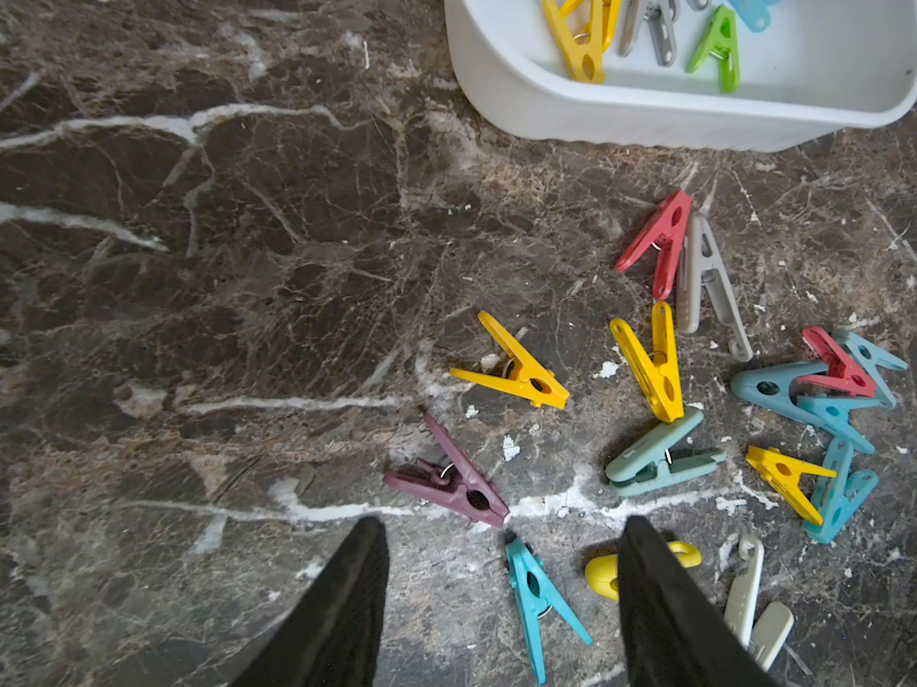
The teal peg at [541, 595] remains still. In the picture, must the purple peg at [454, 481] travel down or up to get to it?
down

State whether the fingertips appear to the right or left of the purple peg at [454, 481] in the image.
right

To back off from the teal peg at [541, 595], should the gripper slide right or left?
left

